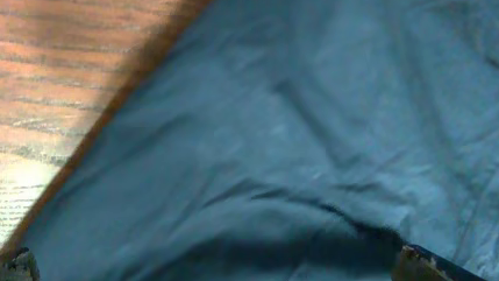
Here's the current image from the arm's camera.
The lateral correction needed for the garment at [323, 139] is to the right.
Relative to the camera, the garment at [323, 139] sits at a depth of twenty-four centimetres.
